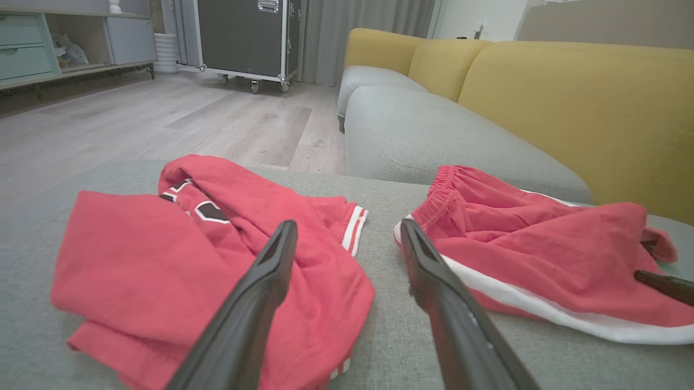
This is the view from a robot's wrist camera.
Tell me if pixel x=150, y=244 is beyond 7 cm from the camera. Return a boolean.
True
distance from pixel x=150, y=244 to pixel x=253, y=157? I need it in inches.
Approximately 45.2 in
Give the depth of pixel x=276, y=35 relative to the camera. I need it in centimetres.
Approximately 212.3 cm
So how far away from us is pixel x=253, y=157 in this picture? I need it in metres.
Approximately 1.240 m
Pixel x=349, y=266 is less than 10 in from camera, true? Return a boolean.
True
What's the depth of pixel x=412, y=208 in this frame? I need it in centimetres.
Approximately 31.2 cm
